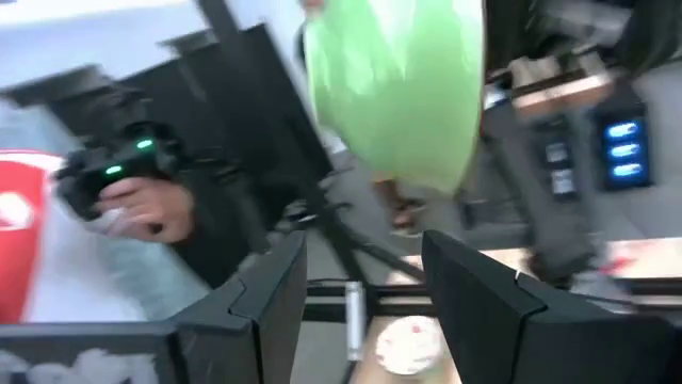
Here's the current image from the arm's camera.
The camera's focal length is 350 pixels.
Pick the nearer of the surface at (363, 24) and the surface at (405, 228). surface at (363, 24)
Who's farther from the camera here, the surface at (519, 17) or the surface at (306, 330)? surface at (306, 330)
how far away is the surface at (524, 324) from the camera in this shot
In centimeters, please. 5.9
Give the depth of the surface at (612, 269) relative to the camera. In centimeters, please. 61.3
